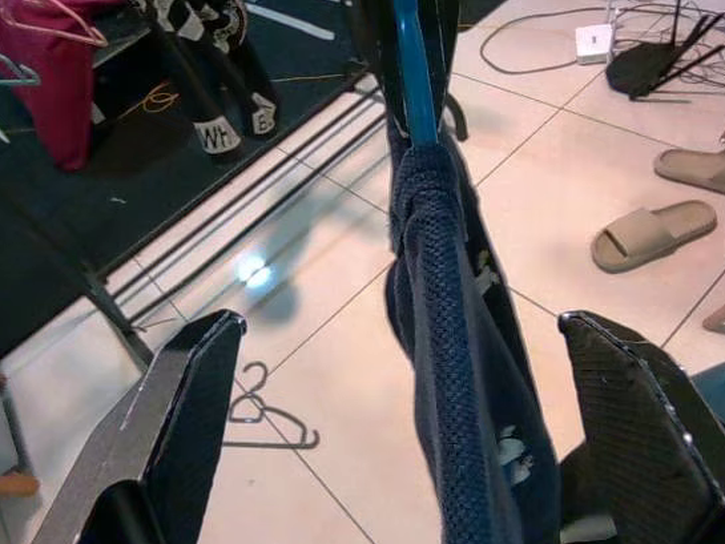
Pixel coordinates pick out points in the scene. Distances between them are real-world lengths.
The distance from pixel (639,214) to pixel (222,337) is 110 cm.
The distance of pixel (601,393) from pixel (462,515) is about 3 cm.
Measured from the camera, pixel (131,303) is 132 cm away.
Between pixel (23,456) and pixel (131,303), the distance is 39 cm.
